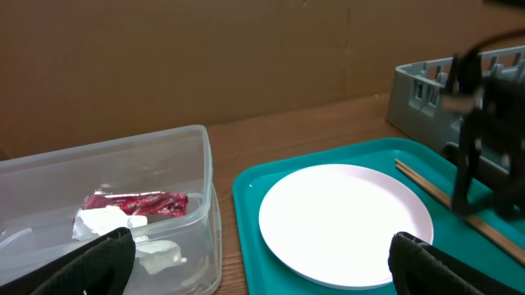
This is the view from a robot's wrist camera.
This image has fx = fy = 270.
[request] How far does the hand need to go straight ahead to be even with the large white plate at (338, 207)?
[reply] roughly 19.5 centimetres
[request] Is the small red crinkled wrapper at (156, 203) on the gripper's right or left side?
[reply] left
[request] Is the target, the large white plate at (338, 207), left or right of where the fingers are?
[reply] right
